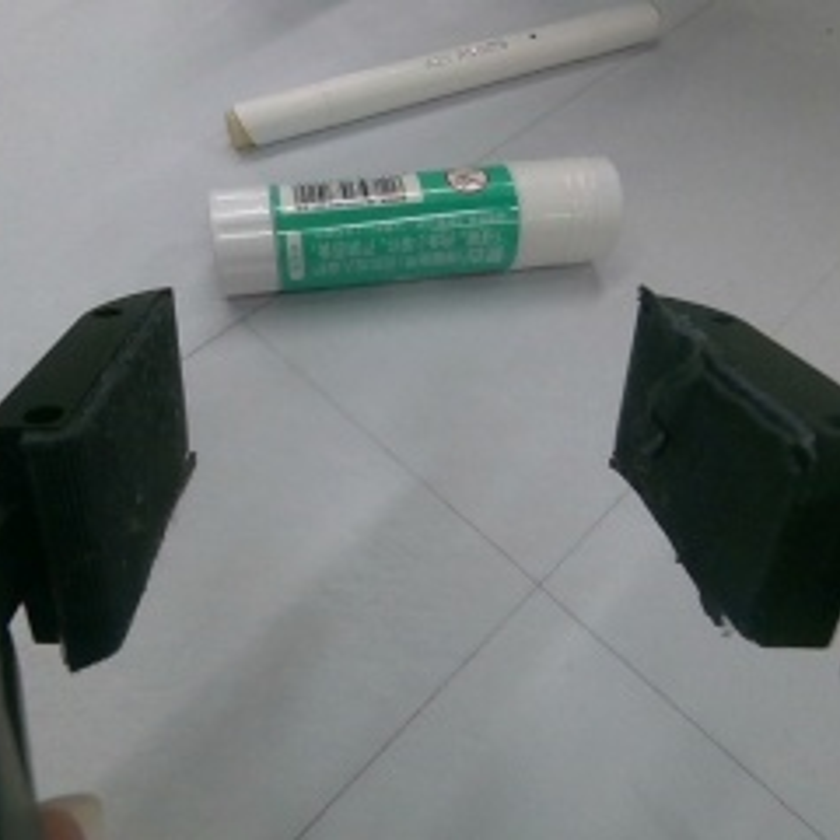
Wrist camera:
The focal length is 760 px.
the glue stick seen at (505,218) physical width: 0.9 inches
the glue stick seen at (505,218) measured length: 3.7 inches
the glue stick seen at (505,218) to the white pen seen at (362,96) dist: 2.9 inches
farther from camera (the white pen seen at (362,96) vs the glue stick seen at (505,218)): the white pen
